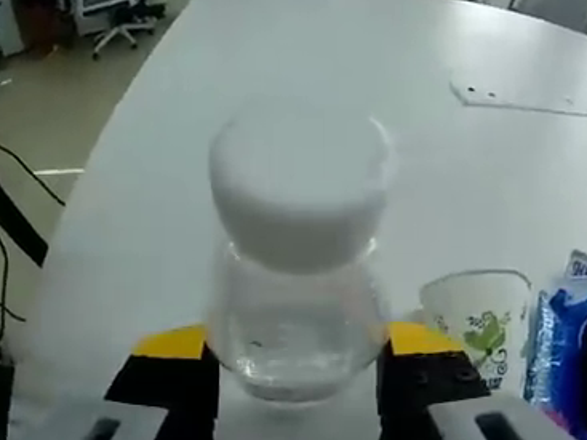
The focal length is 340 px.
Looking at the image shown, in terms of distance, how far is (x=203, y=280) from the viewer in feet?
0.761

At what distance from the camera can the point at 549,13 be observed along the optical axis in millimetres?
1390

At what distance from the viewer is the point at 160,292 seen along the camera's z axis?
0.737 ft

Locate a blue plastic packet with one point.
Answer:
(571, 340)

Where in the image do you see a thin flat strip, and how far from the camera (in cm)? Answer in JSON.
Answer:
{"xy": [515, 98], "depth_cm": 40.0}

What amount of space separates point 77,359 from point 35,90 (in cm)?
280.8

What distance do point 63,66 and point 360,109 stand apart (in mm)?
2970

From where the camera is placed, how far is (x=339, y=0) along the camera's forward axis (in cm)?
65.7

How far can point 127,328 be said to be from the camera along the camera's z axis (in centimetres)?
20.5

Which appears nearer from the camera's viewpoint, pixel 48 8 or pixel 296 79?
pixel 296 79

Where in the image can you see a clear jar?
(298, 261)

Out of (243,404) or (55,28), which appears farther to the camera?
(55,28)

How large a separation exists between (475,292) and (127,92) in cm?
44.9

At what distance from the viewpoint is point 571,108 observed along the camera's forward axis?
0.400 meters

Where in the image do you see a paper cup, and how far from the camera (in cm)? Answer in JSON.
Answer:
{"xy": [479, 316], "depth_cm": 15.1}

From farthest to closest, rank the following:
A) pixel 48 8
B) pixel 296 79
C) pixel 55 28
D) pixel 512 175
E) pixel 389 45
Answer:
1. pixel 55 28
2. pixel 48 8
3. pixel 389 45
4. pixel 296 79
5. pixel 512 175

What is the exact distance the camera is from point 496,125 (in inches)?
13.97

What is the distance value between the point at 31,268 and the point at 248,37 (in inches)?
51.80

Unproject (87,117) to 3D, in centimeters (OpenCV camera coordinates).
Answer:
(-125.0, -57.6, 168.8)

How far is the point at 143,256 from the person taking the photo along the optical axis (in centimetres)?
24.1

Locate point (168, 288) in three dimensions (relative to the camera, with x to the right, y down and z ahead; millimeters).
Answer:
(-88, 51, 226)

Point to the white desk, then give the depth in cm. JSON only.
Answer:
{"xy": [384, 69], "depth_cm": 43.0}
